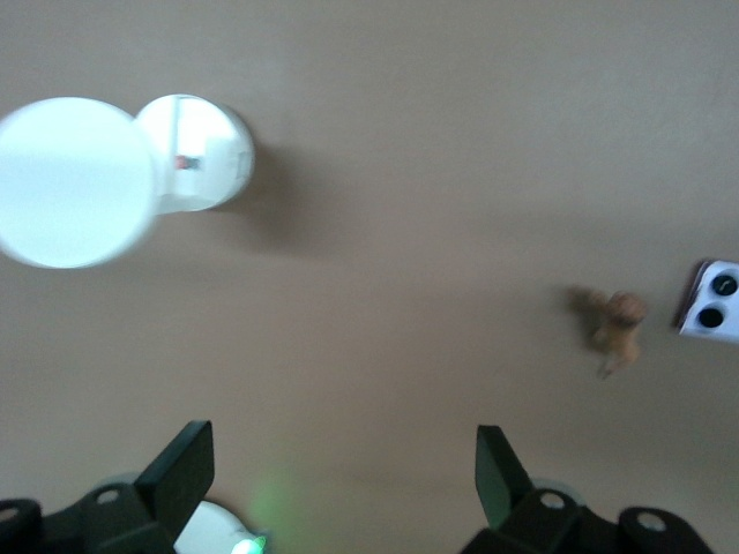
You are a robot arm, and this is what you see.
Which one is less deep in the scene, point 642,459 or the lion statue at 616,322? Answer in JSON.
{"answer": "lion statue at 616,322"}

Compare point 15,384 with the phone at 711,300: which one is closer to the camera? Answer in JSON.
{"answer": "phone at 711,300"}

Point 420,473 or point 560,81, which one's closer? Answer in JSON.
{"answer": "point 560,81"}

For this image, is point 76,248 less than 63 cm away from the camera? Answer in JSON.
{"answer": true}

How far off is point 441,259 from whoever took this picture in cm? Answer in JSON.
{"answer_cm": 51.6}

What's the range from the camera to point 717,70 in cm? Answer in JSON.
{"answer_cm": 44.3}

